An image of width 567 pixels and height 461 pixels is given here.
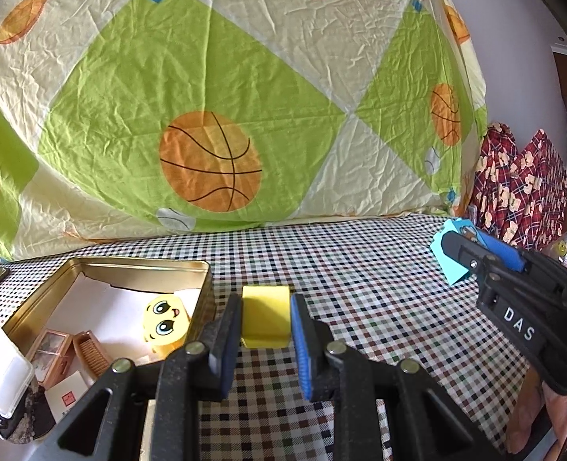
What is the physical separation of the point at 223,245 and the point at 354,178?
263 mm

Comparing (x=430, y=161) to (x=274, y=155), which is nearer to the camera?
(x=274, y=155)

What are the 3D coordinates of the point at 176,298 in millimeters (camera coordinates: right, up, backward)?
(-94, -60, -193)

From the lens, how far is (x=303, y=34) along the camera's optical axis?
0.30 meters

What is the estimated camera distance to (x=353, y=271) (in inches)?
12.52

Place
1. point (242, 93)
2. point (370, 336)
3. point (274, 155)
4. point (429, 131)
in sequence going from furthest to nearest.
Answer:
1. point (429, 131)
2. point (274, 155)
3. point (242, 93)
4. point (370, 336)

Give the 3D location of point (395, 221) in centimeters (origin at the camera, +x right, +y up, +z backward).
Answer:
(23.9, 2.1, -48.2)

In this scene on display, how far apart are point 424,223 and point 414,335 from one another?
33.1 centimetres

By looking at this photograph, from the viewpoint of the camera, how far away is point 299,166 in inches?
15.25

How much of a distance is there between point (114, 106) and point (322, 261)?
15.01 inches

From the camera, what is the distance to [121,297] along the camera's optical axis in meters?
0.23

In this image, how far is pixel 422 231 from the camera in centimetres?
43.7

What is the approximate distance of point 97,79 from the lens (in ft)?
0.73

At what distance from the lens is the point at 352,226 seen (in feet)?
1.48

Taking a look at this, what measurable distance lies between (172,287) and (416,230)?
0.45 meters

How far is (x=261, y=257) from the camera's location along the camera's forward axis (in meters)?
0.35

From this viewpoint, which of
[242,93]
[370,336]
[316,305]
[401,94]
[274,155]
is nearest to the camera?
[370,336]

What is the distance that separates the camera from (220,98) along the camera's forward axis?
30.7cm

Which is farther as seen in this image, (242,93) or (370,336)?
(242,93)

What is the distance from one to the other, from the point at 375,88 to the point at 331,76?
3.74 inches

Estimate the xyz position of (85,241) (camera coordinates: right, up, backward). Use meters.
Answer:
(-0.356, -0.016, -0.333)

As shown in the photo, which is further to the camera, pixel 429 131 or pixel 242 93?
pixel 429 131

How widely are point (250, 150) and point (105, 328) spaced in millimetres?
307
